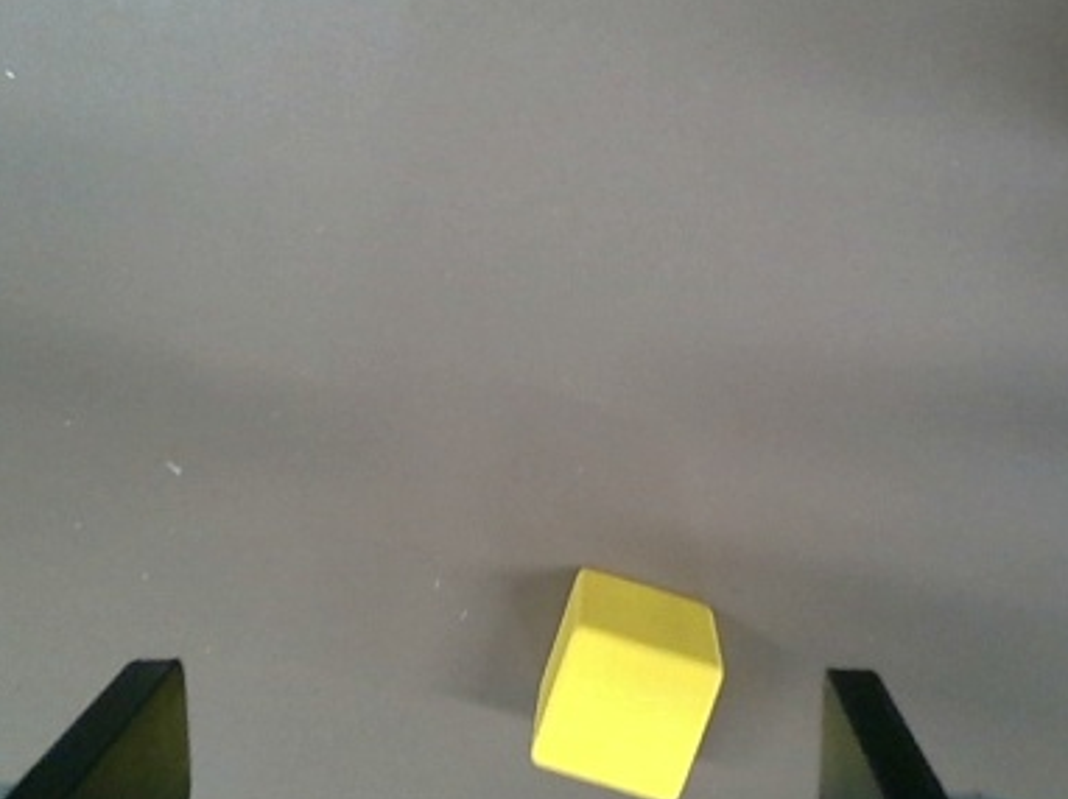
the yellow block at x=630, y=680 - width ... 5 cm
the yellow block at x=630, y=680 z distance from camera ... 33 cm
